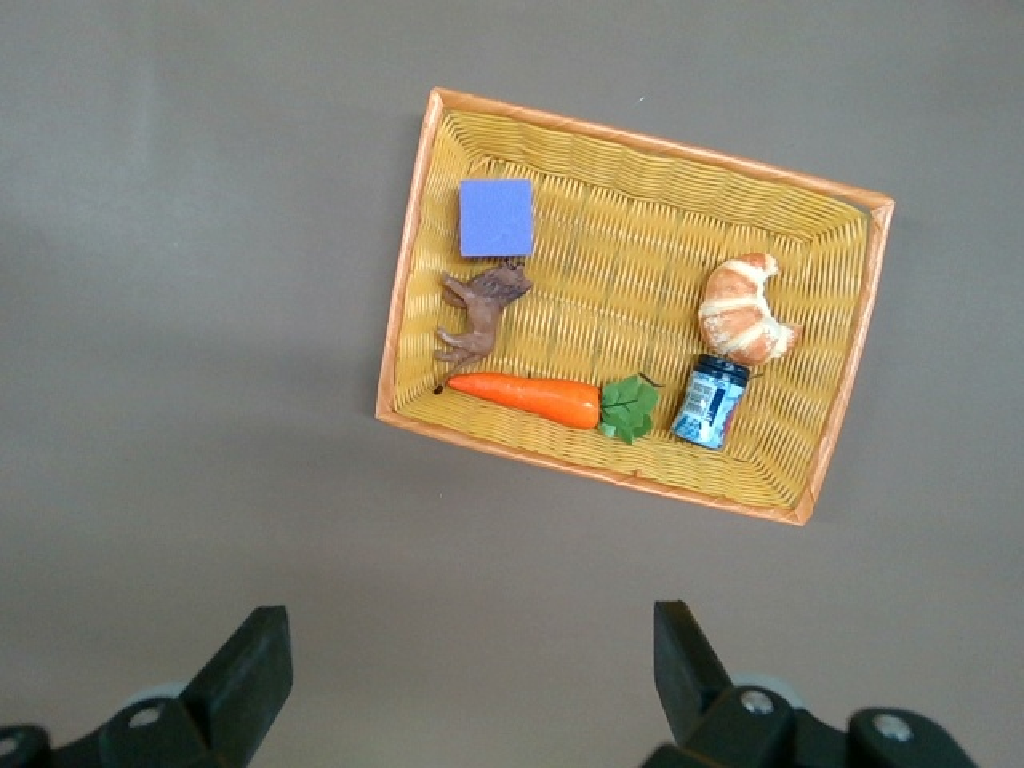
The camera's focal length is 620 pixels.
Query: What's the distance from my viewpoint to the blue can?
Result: The depth at the blue can is 54.0 centimeters.
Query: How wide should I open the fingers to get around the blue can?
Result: The blue can is approximately 4.2 centimeters in width.
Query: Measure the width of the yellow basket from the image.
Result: The yellow basket has a width of 39.3 centimeters.
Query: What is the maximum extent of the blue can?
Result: The true length of the blue can, not its pixel size, is 7.6 centimeters.
